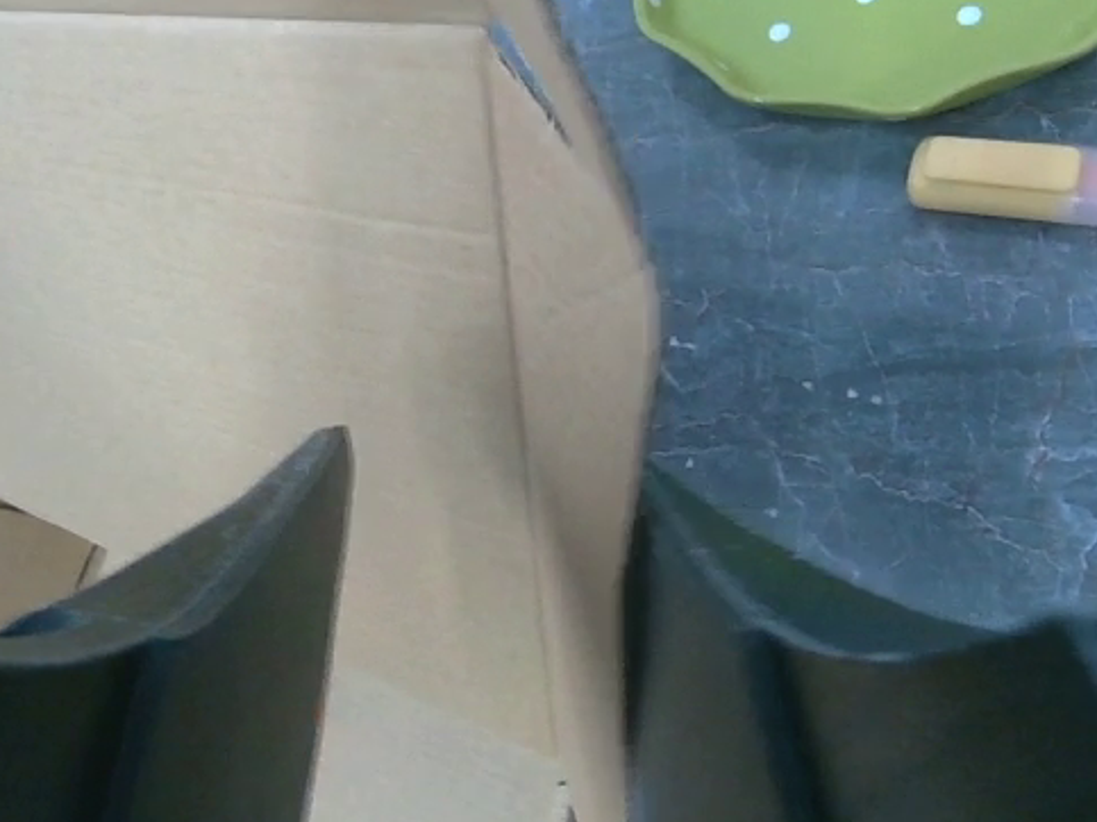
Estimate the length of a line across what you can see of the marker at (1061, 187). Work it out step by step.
True size ~ 2.1 cm
Endpoints: (1059, 222), (1065, 147)
Size in the image = sqrt((1065 - 1059)**2 + (222 - 147)**2) = 75 px
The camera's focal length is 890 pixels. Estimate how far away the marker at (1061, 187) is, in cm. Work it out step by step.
Depth = focal length * true size / size in the image = 890 * 2.1 / 75 = 24.9 cm
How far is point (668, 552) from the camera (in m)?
0.095
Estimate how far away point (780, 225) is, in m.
0.304
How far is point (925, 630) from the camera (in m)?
0.069
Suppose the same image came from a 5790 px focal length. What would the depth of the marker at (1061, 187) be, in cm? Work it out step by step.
Depth = focal length * true size / size in the image = 5790 * 2.1 / 75 = 162.1 cm
